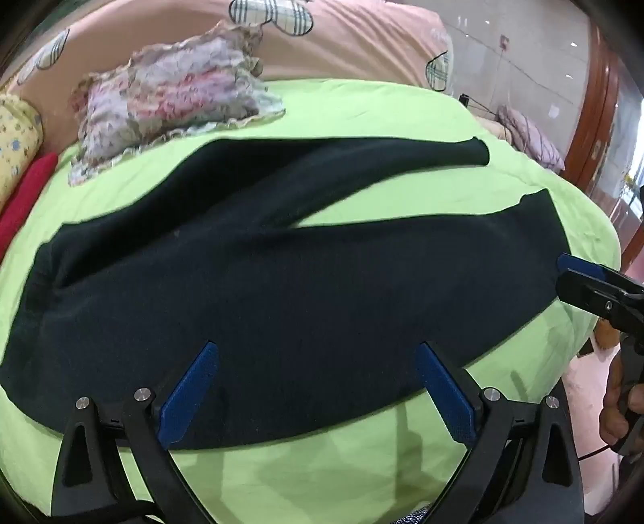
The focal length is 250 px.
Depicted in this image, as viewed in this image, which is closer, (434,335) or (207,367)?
(207,367)

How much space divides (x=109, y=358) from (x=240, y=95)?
1.777ft

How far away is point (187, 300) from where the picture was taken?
0.177 meters

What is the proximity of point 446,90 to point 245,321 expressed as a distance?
1.051m

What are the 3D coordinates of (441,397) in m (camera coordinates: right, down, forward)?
(0.050, 0.050, 0.081)

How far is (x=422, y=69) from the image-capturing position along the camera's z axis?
0.601 metres

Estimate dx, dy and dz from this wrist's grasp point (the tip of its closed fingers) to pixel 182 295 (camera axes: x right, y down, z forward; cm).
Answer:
(-10.7, -1.6, 4.9)

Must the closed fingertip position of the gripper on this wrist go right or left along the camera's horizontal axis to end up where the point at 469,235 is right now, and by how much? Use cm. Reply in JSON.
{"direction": "right", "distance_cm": 15.7}

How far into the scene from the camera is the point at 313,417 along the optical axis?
13.2cm

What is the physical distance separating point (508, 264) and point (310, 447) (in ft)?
0.794

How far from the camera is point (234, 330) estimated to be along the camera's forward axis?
16.6cm

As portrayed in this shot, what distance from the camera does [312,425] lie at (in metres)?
0.130

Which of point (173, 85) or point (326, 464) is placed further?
point (173, 85)

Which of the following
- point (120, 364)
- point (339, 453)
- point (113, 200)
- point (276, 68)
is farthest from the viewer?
point (276, 68)

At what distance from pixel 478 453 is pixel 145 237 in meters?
0.297

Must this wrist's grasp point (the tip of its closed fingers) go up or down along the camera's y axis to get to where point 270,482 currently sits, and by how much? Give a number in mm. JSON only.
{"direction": "down", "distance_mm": 89}

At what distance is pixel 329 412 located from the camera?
0.135 metres

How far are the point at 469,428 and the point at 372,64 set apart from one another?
0.856 m

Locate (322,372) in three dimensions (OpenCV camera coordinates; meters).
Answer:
(0.004, 0.063, 0.150)

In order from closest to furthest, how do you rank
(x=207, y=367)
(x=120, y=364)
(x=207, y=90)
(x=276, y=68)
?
(x=207, y=367), (x=120, y=364), (x=207, y=90), (x=276, y=68)

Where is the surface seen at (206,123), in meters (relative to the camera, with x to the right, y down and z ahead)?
(-0.234, -0.314, 0.423)

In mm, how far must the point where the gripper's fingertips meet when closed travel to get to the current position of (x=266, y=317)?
55

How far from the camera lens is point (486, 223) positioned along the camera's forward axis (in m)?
0.233

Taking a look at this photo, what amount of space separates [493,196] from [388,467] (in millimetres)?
383

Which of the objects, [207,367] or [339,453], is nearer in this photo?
[207,367]

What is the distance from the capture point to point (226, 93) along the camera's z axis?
1.350ft

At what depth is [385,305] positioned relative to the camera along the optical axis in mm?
177
